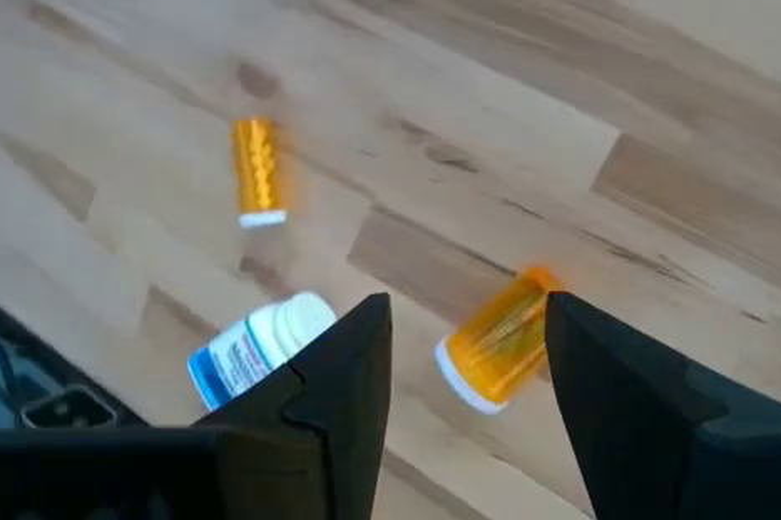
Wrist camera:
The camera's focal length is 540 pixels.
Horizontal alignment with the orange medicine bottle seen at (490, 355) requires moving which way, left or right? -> Right.
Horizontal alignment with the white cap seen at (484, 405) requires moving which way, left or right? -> Right.
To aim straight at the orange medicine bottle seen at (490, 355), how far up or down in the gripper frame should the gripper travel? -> Down: 3.8 in.
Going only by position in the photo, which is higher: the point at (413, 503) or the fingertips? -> The fingertips.
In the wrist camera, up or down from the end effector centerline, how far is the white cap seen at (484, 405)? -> Down: 4.6 in.
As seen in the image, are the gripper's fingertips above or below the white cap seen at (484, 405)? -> Above.
